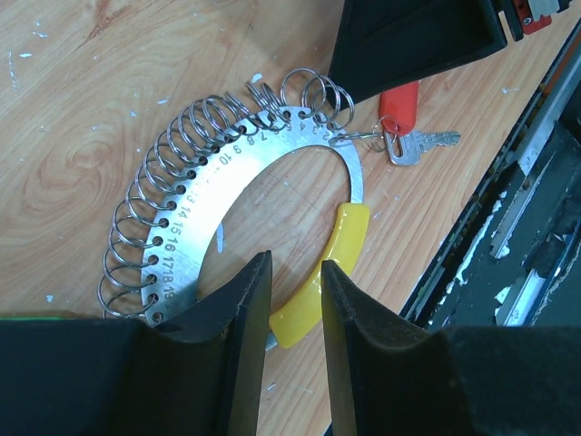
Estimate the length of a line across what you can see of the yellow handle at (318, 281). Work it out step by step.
Physical size ≈ 8.1 cm
Edge pixels: (279, 344), (365, 206)
Apparent size = √((365 - 279)² + (344 - 206)²) = 163 px
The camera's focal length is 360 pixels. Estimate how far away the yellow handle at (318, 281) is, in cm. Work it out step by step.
Depth = focal length · physical size / apparent size = 360 · 8.1 / 163 = 17.9 cm
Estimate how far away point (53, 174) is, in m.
0.144
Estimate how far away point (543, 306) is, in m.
0.225
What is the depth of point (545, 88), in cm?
24.4
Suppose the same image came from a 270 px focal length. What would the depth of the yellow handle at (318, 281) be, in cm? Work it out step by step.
Depth = focal length · physical size / apparent size = 270 · 8.1 / 163 = 13.4 cm
